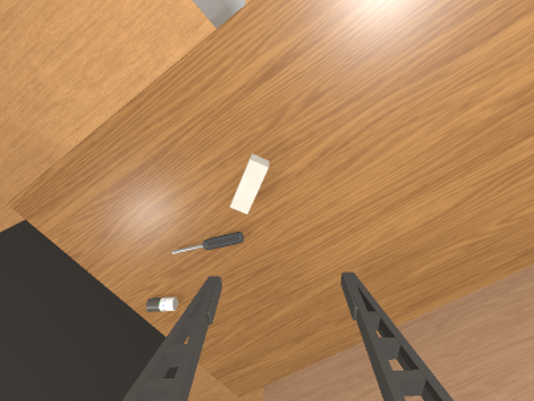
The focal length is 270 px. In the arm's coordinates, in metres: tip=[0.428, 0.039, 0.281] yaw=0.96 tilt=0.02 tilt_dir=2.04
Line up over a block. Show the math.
Block: at (250, 183)
Going straight down, the gripper lands at: (276, 156)
Error right in the picture ≈ -0.039 m
Error up in the picture ≈ -0.028 m
Picture right, in the arm's axes = (cos(yaw), sin(yaw)) = (cos(0.96), sin(0.96)) = (0.574, 0.819)
Picture up, in the arm's axes = (-sin(yaw), cos(yaw)) = (-0.819, 0.574)
Move = error right × picture right + error up × picture up = -0.039 × (0.574, 0.819) + (-0.028) × (-0.819, 0.574) = (0.001, -0.048) m
Goal = tip + move = (0.428, 0.039) + (0.001, -0.048) = (0.429, -0.009) m
Distance to move = √(0.001² + (-0.048)²) = 0.048 m
Already lined up (within 0.02 m)? 0.048 ≥ 0.02, so no
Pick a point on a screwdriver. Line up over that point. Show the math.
Screwdriver: at (216, 242)
Going straight down, the gripper lands at: (276, 156)
Error right in the picture ≈ -0.108 m
Error up in the picture ≈ -0.138 m
Picture right, in the arm's axes = (cos(yaw), sin(yaw)) = (cos(0.96), sin(0.96)) = (0.574, 0.819)
Picture up, in the arm's axes = (-sin(yaw), cos(yaw)) = (-0.819, 0.574)
Move = error right × picture right + error up × picture up = -0.108 × (0.574, 0.819) + (-0.138) × (-0.819, 0.574) = (0.051, -0.168) m
Goal = tip + move = (0.428, 0.039) + (0.051, -0.168) = (0.479, -0.129) m
Distance to move = √(0.051² + (-0.168)²) = 0.176 m
Already lined up (within 0.02 m)? 0.176 ≥ 0.02, so no
